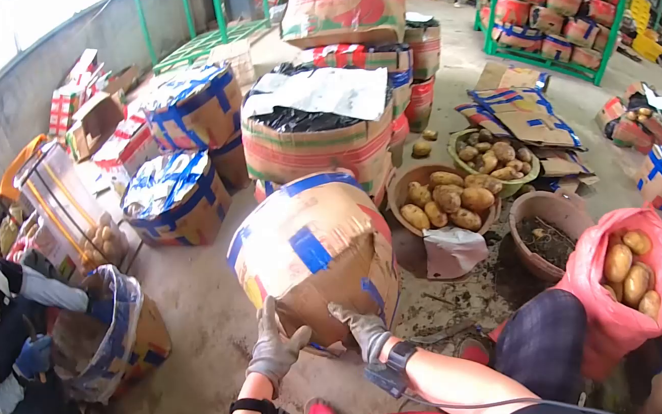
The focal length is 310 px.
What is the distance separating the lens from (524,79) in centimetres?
164.9

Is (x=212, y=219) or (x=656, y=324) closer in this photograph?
(x=656, y=324)

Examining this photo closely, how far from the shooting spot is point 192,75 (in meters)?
1.302

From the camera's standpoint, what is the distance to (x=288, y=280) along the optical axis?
23.63 inches

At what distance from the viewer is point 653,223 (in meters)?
0.449

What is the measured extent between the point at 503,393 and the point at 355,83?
0.827m

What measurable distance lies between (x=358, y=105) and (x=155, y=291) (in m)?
1.090

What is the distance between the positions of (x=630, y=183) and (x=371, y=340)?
6.041 feet

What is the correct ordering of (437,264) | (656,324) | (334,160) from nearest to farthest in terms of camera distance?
(656,324) → (334,160) → (437,264)

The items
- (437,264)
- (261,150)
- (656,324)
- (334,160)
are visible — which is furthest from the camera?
(437,264)

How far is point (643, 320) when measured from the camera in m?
0.338

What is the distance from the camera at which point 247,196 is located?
4.367 feet

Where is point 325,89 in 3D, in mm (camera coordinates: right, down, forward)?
(-26, -337, 852)

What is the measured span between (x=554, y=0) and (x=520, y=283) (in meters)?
2.667

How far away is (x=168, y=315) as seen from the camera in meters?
1.073

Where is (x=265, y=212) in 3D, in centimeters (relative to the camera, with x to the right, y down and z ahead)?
(-15.8, 1.1, 74.0)

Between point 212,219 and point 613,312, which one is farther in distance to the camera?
point 212,219

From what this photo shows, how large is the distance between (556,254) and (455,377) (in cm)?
83.2

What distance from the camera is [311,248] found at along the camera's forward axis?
609 mm

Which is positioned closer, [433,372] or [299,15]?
[433,372]

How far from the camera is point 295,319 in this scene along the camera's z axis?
1.888 feet

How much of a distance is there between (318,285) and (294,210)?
0.193m

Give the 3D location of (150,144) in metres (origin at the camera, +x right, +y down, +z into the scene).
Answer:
(-1.046, -0.382, 1.554)
